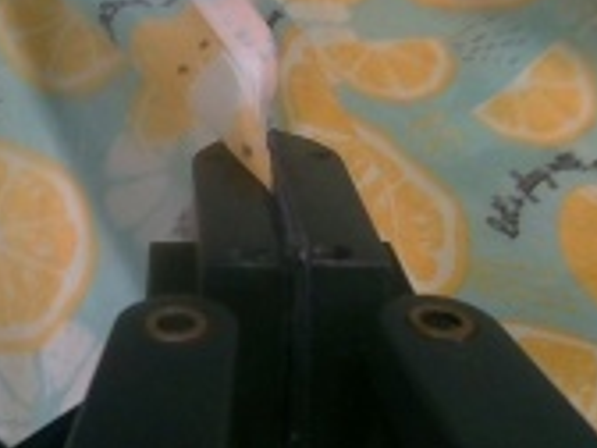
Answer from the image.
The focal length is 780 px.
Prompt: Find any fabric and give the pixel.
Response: (595, 87)

